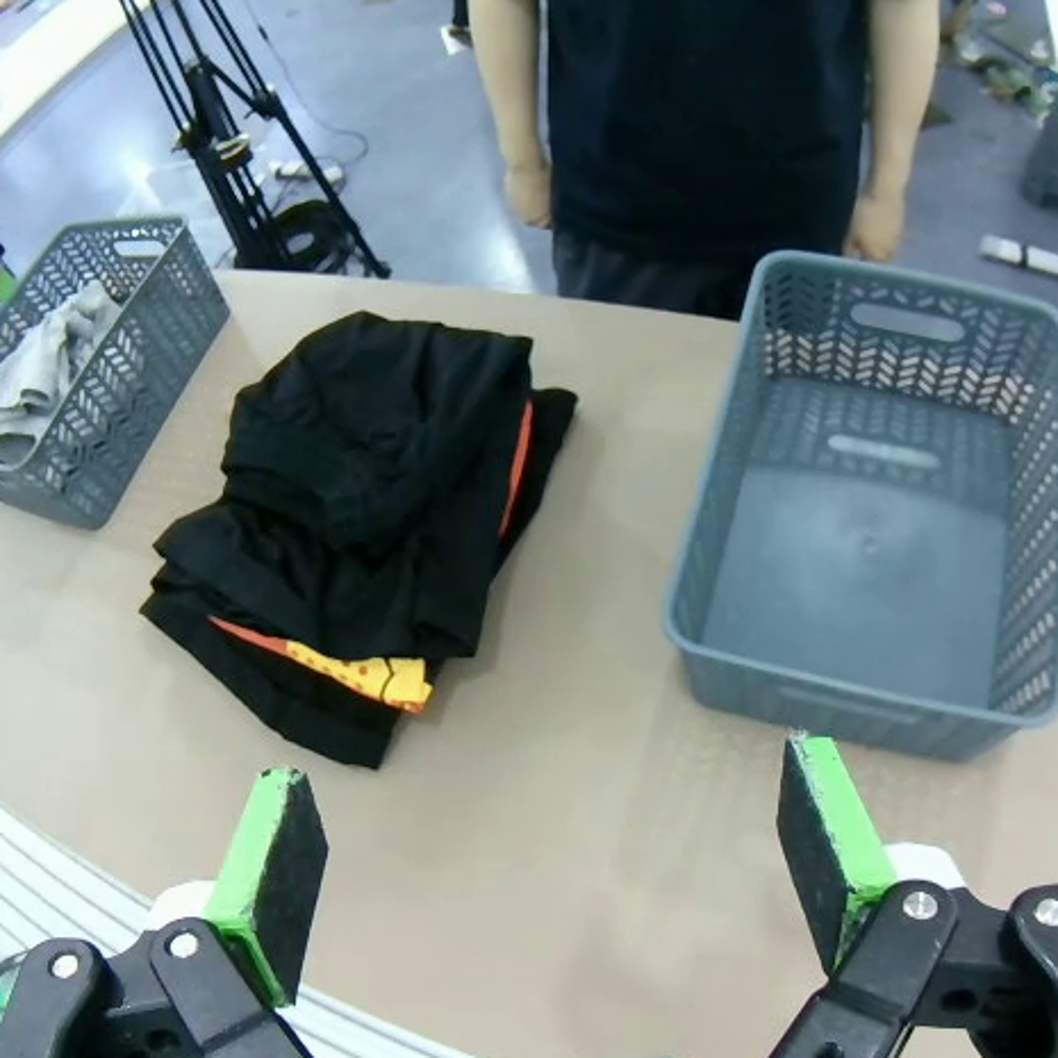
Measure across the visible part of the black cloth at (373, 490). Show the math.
Physical size ≈ 30.6 cm
Edges: (253, 711), (462, 330)
Size in the image = sqrt((462 - 253)^2 + (711 - 330)^2) = 435 px
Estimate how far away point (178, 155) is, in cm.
264.1
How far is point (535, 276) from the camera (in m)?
1.974
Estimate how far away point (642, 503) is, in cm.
61.4
